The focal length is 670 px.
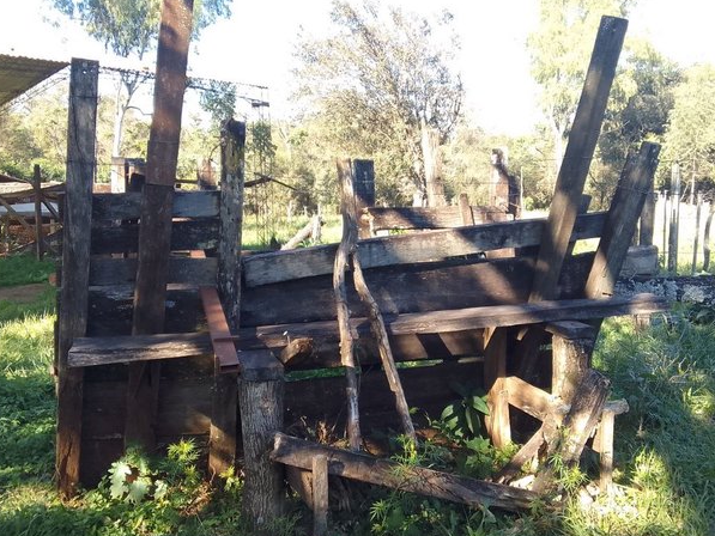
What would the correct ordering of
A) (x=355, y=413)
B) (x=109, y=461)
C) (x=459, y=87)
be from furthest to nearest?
(x=459, y=87) > (x=109, y=461) > (x=355, y=413)

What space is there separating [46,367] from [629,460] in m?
5.17

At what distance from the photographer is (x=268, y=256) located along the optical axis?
12.5 feet

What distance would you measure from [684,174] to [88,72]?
3460cm

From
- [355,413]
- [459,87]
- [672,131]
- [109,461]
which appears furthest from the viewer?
[672,131]

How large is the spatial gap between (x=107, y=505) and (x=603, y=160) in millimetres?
36588

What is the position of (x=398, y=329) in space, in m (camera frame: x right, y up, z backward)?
(0.22, -0.34, -3.68)

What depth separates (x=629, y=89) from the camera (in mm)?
30732

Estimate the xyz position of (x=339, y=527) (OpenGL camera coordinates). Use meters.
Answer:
(-0.09, -1.28, -3.33)

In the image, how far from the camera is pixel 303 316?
4013 millimetres

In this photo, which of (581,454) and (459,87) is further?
(459,87)

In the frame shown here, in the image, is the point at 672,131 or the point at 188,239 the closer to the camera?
the point at 188,239

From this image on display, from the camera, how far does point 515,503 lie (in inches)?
132

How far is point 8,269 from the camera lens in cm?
1406

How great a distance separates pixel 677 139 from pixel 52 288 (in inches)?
1239

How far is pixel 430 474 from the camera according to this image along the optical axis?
3240 millimetres

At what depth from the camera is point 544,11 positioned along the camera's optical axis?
104ft

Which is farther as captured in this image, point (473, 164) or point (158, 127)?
point (473, 164)

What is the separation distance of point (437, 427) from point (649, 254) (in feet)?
10.1

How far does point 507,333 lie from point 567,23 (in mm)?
31135

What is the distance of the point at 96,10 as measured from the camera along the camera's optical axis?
128 feet

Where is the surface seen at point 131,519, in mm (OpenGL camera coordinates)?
(-1169, -1305, -3550)

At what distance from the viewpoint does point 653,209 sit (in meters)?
10.4
